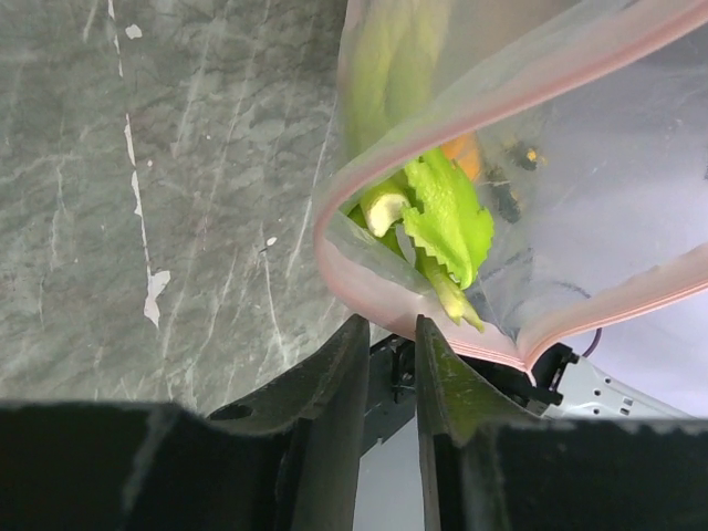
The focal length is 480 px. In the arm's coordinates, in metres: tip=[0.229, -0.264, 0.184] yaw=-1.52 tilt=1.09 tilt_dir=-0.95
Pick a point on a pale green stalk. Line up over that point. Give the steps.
Pale green stalk: at (453, 297)
Going straight down, the gripper lands at: (107, 232)
Error right in the picture ~ 0.021 m
Error up in the picture ~ 0.003 m
Picture right, in the arm's axes = (cos(yaw), sin(yaw)) = (cos(-1.52), sin(-1.52)) = (0.051, -0.999)
Picture up, in the arm's axes = (-sin(yaw), cos(yaw)) = (0.999, 0.051)
Move = error right * picture right + error up * picture up = 0.021 * (0.051, -0.999) + 0.003 * (0.999, 0.051) = (0.004, -0.021) m
New position = tip + move = (0.229, -0.264) + (0.004, -0.021) = (0.233, -0.285) m
Length of the move = sqrt(0.004**2 + (-0.021)**2) = 0.021 m
Lined up already (within 0.02 m)? 0.021 >= 0.02, so no
